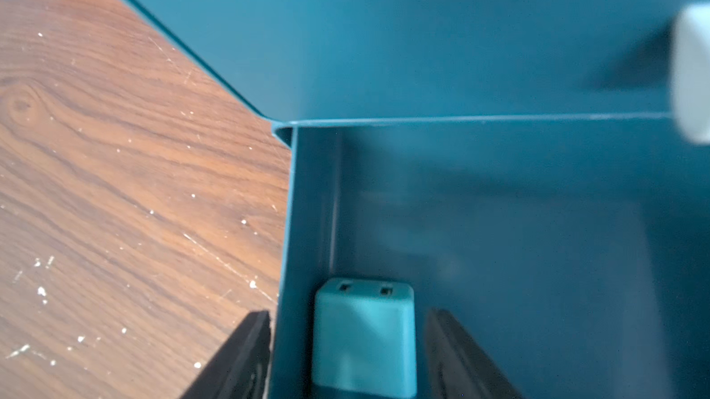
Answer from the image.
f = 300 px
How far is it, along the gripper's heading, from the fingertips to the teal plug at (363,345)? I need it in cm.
about 1.2 centimetres
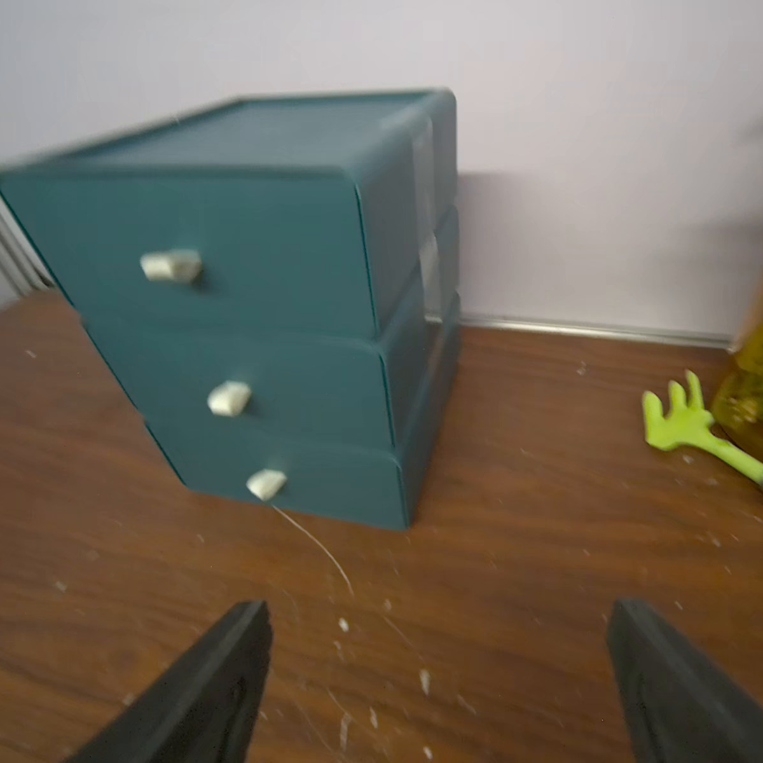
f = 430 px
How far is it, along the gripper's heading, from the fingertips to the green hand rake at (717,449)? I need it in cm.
about 22.2 centimetres
